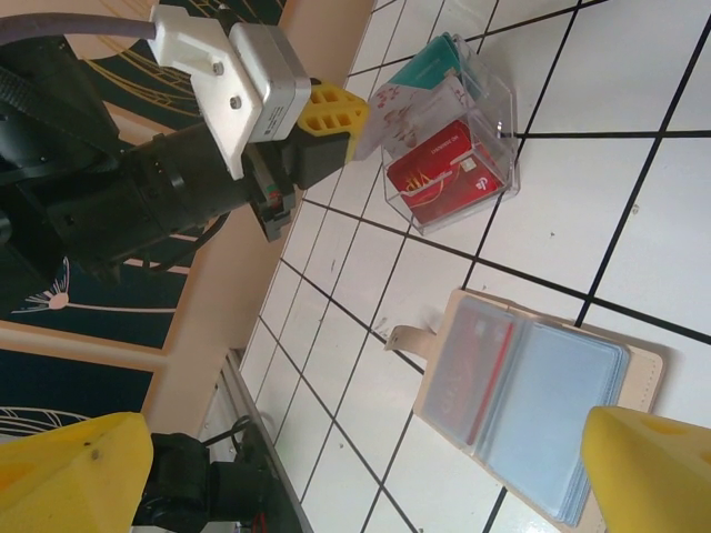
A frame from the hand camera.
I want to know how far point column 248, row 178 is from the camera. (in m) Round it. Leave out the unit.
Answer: 0.25
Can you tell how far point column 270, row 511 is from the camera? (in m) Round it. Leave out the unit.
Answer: 0.48
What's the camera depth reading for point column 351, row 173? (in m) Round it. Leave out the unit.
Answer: 0.56
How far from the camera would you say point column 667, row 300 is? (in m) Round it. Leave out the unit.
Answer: 0.22
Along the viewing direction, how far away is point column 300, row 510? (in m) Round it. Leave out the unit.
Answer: 0.45
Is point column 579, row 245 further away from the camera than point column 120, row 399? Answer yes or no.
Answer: no
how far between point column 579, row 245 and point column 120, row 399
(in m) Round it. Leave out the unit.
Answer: 0.74
